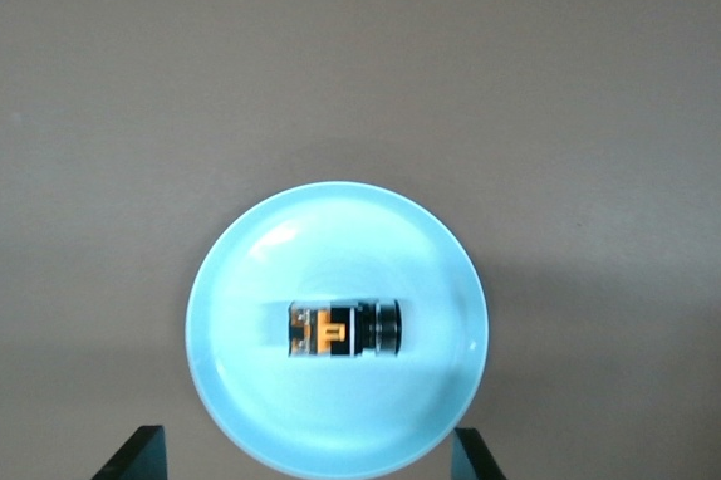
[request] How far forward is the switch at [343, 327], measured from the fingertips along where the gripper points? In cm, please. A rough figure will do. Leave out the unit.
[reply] 12
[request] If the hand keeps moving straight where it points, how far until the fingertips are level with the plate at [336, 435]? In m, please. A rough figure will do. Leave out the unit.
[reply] 0.15
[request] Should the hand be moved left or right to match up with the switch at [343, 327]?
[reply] right
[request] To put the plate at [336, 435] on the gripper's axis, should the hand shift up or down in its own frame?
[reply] down
